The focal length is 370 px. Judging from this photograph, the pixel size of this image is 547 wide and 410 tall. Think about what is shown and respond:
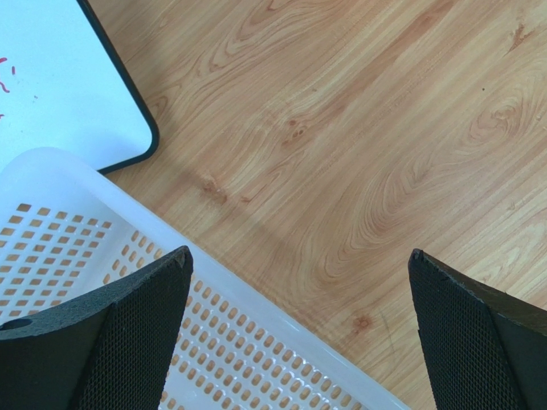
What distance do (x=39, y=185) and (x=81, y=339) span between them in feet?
0.755

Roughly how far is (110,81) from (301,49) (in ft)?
0.523

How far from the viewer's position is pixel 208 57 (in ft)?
1.144

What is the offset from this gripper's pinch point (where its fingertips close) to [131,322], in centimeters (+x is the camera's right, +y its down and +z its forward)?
(-4.8, 1.0, -5.0)

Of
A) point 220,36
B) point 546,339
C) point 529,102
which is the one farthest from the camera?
point 220,36

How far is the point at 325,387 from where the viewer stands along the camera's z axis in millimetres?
291

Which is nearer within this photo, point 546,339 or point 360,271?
point 546,339

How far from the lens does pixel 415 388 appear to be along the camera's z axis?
27.9 cm

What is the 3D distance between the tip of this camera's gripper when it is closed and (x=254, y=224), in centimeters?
17.7

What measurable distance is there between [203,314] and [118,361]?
237 mm

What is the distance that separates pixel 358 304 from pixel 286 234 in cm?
8.3

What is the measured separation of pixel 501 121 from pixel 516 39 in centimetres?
6.9

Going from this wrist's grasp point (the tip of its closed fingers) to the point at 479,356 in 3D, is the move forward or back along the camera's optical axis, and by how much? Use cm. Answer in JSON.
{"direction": "back", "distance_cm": 6.4}

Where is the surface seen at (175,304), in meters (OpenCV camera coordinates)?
(-0.034, 0.035, 0.131)

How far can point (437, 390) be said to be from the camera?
0.366 ft

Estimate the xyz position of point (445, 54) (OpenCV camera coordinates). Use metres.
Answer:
(0.143, -0.125, 0.295)

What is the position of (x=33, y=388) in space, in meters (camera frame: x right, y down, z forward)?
(-0.040, 0.031, 0.065)

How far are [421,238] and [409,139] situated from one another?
0.266 ft

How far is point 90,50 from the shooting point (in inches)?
11.16

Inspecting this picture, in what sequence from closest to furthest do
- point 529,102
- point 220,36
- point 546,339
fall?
point 546,339 < point 529,102 < point 220,36

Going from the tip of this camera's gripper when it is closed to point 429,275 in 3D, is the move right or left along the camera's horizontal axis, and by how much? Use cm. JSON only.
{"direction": "right", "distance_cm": 4.2}

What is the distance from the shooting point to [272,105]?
0.329 meters

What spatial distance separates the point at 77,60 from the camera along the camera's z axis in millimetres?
287

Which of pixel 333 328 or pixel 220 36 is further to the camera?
pixel 220 36

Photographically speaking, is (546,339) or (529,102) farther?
(529,102)

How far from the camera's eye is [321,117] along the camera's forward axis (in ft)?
1.040

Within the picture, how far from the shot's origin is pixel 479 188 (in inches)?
11.02
